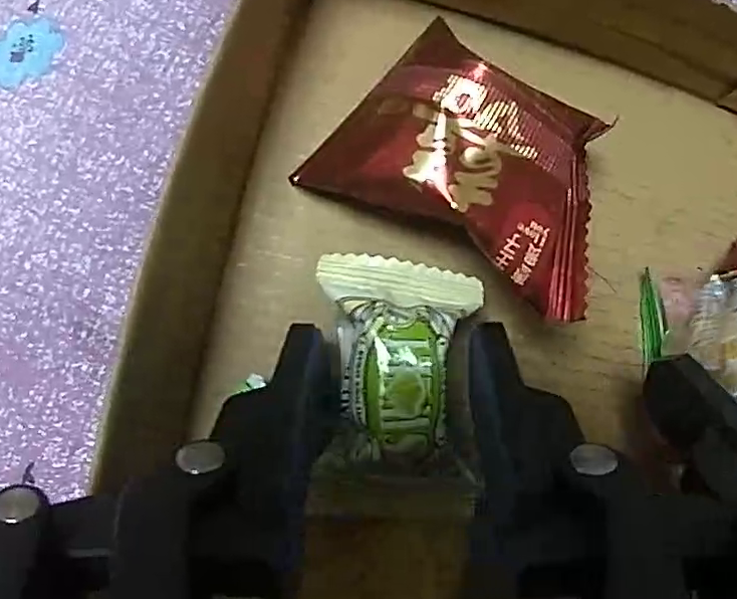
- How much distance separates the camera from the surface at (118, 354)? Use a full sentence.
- From the lens, the surface at (118, 354) is about 95 millimetres away.
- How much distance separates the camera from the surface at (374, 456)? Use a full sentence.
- From the lens, the surface at (374, 456) is about 116 millimetres away.
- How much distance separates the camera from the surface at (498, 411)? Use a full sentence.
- From the lens, the surface at (498, 411) is about 93 millimetres away.
